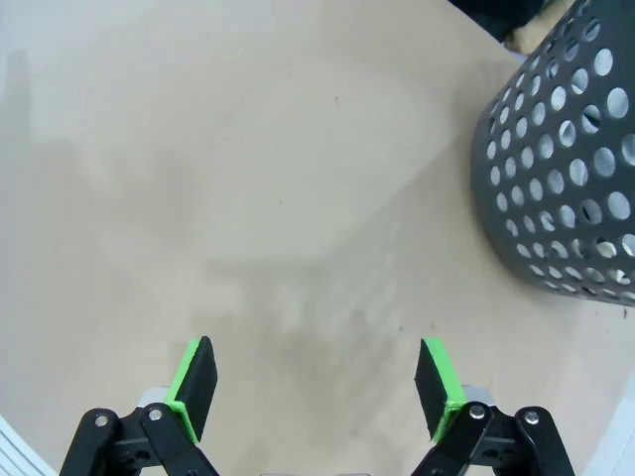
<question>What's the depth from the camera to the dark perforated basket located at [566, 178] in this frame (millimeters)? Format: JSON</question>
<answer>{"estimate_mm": 161}</answer>
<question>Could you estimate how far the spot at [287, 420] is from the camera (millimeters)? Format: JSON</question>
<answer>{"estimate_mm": 229}</answer>
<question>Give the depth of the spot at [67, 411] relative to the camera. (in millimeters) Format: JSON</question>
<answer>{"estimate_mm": 199}</answer>
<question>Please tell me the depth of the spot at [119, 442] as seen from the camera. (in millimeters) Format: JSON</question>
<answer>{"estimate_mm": 77}</answer>
